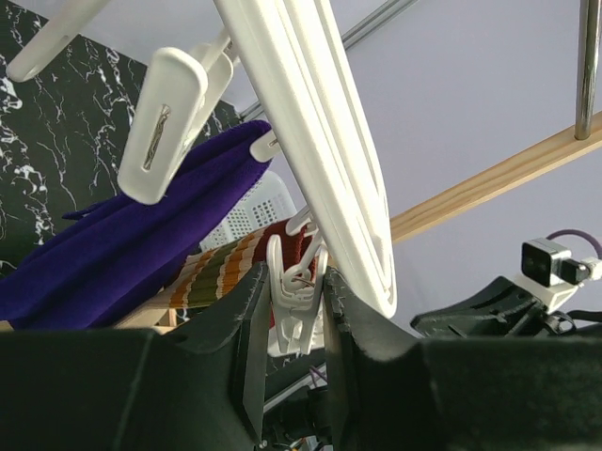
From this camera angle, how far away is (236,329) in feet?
0.266

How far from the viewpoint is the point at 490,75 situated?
811 mm

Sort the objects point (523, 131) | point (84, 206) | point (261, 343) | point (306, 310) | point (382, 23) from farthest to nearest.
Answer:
point (382, 23) → point (523, 131) → point (84, 206) → point (306, 310) → point (261, 343)

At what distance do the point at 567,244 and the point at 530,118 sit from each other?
27.6 cm

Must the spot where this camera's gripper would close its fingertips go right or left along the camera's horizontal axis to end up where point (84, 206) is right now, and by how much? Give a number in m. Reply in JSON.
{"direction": "left", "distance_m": 0.315}

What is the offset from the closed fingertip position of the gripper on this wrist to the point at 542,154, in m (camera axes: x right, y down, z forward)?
(0.205, -0.082, 0.158)

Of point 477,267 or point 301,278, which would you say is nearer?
point 301,278

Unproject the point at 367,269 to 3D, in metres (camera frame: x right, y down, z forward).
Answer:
(0.026, 0.016, 0.148)

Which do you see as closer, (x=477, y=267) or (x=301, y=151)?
(x=301, y=151)

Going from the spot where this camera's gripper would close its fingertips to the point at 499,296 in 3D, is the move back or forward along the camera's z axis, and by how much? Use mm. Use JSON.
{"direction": "forward", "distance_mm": 224}

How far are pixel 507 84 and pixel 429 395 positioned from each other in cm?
93.7

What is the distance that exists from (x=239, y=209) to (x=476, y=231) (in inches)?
20.63

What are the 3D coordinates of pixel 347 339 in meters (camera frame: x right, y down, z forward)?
(0.010, 0.024, 0.078)

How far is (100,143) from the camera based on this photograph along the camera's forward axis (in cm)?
60.3

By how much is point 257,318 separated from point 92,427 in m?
0.070

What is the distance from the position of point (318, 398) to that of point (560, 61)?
2.711 feet

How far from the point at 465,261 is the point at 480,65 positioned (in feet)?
1.461

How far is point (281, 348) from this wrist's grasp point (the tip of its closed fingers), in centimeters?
3.0

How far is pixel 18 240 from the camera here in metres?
0.439

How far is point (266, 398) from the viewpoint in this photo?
2.172 feet

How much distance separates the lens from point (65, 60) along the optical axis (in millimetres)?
618

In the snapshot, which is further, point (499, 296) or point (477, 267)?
point (477, 267)

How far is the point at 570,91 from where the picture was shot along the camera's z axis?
745mm

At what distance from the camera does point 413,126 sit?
2.886ft

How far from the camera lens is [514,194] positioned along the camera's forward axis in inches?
29.61

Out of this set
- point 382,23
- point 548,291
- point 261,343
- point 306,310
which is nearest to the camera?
point 261,343

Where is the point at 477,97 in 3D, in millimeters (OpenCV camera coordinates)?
(395, -297, 820)
